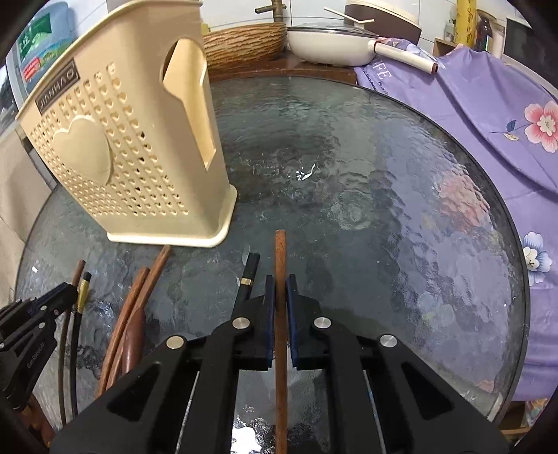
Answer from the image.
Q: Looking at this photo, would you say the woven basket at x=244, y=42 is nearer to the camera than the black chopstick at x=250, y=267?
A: no
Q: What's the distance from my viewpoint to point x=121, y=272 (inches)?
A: The camera is 5.7 in from point x=121, y=272.
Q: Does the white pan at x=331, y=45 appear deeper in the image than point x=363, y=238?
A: yes
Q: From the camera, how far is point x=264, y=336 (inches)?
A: Its depth is about 2.7 in.
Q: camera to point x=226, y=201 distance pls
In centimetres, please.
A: It's 16.4 cm away.
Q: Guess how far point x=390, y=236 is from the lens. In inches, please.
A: That's 5.9 in.
